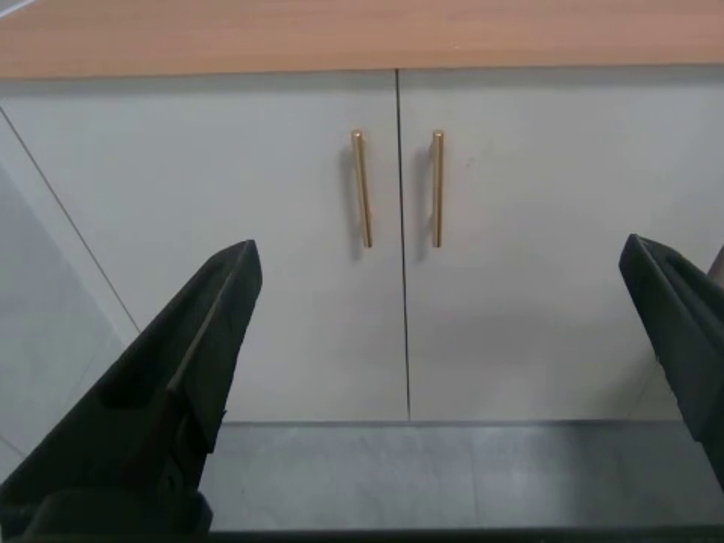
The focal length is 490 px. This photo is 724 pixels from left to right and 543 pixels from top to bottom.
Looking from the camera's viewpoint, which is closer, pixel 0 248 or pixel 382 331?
pixel 0 248

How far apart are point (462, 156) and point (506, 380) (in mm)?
447

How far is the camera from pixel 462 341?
2.420ft

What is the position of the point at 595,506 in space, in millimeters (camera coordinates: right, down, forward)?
(433, 438, 861)

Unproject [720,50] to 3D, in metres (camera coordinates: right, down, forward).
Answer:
(0.323, -0.200, 0.410)

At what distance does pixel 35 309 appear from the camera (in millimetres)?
591

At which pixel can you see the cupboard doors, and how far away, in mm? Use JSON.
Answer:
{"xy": [409, 227], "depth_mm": 587}

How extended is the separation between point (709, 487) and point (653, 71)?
0.825 metres

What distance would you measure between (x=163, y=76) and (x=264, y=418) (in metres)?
0.628

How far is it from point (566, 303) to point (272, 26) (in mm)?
504

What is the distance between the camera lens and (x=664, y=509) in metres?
0.842

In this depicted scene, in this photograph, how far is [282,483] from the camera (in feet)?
3.136

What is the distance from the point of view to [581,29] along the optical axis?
45.8cm

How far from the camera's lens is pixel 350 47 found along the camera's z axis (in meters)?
0.438

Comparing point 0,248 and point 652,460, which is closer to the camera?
point 0,248

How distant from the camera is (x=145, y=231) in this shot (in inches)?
23.82

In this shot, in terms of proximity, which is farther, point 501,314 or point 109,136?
point 501,314

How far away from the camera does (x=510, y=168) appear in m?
0.518
